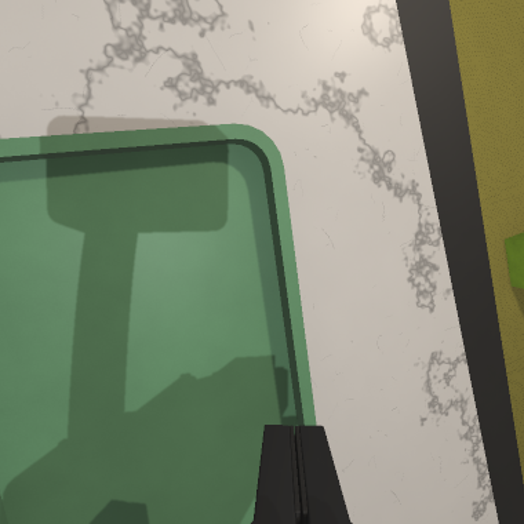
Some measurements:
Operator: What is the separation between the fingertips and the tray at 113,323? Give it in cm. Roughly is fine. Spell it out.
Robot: eleven centimetres
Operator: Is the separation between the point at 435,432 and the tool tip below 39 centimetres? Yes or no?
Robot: yes
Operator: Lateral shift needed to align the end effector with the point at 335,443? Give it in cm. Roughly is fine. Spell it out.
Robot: three centimetres right
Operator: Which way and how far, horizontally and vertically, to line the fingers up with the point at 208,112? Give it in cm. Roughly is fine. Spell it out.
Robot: four centimetres left; thirteen centimetres up
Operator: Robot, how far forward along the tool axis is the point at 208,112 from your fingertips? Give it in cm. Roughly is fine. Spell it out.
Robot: ten centimetres
